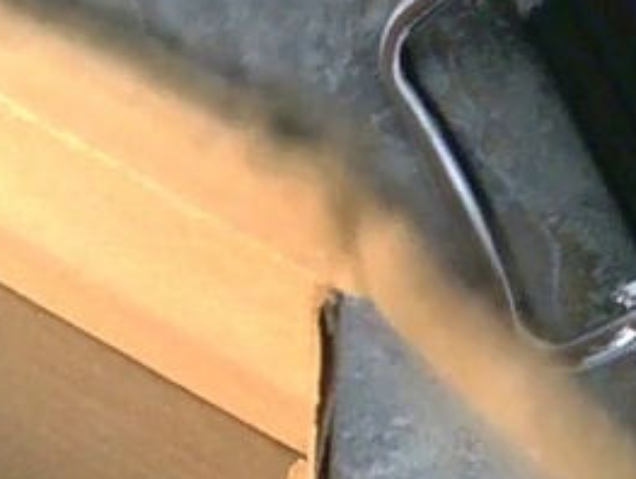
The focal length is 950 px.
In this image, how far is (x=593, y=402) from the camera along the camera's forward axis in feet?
0.77

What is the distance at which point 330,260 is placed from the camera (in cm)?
24.5

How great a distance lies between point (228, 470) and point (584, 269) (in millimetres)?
103

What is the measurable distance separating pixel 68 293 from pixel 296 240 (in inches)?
2.34

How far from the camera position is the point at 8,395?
0.780ft

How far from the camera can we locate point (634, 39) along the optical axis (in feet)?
0.64

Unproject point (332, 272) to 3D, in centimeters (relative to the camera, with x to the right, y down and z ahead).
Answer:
(0.4, 0.9, 24.5)

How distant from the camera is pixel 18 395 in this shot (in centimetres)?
23.8

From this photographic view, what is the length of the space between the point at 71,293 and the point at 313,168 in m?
0.07

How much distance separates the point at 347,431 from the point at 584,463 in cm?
5.9

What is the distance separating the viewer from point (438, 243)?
0.24 metres

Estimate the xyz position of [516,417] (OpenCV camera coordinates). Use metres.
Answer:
(0.049, 0.044, 0.235)

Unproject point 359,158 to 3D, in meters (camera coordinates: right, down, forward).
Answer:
(0.011, -0.021, 0.251)

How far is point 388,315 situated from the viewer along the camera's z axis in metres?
0.24

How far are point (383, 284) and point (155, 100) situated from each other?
0.259 feet

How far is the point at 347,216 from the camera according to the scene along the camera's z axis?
0.25 m

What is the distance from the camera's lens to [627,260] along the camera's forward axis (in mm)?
242

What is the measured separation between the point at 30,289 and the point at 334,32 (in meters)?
0.11
